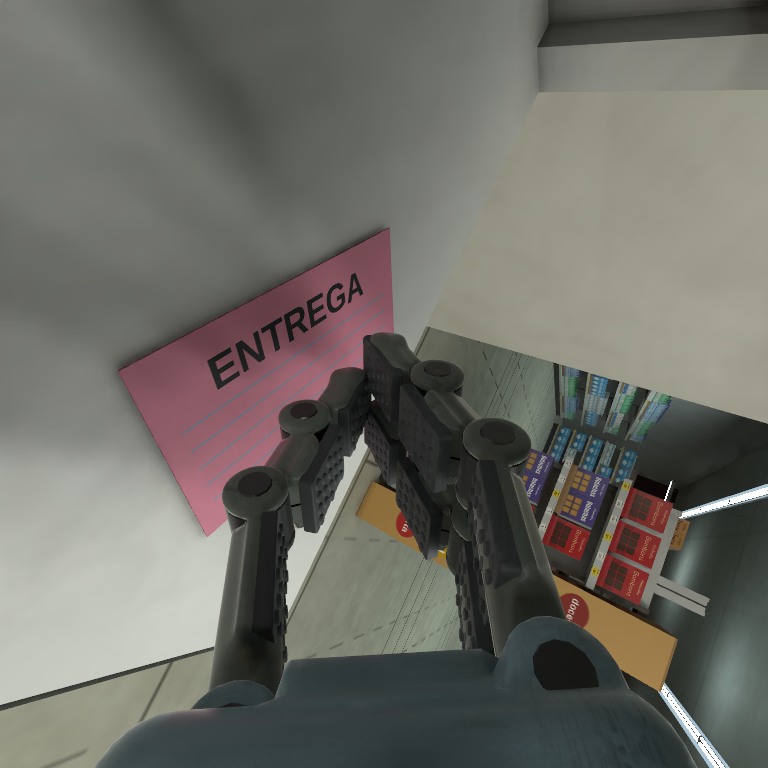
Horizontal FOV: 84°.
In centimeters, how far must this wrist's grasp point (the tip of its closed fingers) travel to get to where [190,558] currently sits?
8.9

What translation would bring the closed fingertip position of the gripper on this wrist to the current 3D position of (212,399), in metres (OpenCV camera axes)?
(-0.051, -0.001, -0.007)

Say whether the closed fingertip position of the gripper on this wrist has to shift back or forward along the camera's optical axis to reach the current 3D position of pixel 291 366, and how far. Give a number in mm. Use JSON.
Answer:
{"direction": "forward", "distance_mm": 20}

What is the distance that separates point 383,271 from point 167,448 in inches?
4.69

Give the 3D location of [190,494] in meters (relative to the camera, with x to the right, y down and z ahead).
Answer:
(-0.065, 0.037, 0.144)

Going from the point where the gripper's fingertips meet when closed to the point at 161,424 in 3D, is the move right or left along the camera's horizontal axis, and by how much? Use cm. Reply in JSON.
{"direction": "left", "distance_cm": 6.0}

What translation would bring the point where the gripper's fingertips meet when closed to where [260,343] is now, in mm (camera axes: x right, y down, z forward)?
(-38, -20, 3)

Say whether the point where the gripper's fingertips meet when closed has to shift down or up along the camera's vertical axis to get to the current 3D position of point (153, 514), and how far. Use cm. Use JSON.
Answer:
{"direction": "down", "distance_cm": 3.6}

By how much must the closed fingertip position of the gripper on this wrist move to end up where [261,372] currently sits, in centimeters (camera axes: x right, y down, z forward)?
(-3.9, -1.0, 0.7)

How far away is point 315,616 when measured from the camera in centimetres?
268.6

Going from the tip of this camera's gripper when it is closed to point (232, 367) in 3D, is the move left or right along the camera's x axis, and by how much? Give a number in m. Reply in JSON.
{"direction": "left", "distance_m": 0.045}

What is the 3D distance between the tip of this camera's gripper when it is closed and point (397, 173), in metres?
0.107

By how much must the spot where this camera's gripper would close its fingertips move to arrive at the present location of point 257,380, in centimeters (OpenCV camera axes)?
(-4.0, -0.7, 0.7)

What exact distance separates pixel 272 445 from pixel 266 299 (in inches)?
2.37

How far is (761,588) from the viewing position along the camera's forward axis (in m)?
5.771

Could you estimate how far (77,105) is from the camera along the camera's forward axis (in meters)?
0.088

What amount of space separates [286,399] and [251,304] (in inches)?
1.74

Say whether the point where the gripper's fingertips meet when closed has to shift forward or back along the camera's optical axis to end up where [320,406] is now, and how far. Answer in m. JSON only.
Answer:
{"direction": "back", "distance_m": 0.021}

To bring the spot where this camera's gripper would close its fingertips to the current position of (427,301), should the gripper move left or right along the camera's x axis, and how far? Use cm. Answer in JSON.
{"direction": "right", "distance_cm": 3.1}

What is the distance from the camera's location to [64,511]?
0.369ft
